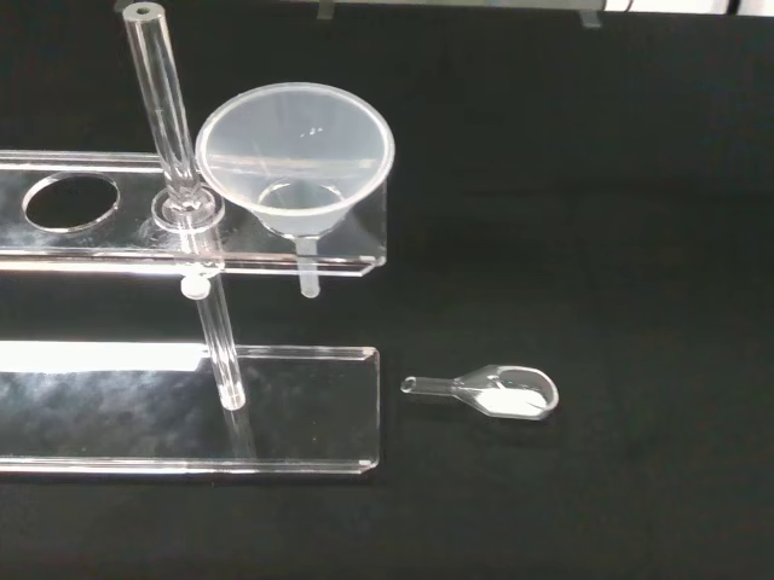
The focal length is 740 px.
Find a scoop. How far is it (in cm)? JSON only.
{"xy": [497, 393], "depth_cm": 51.1}
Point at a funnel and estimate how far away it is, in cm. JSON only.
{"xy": [294, 157], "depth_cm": 38.3}
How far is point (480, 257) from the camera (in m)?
0.61
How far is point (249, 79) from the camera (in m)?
0.77
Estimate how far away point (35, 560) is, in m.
0.43
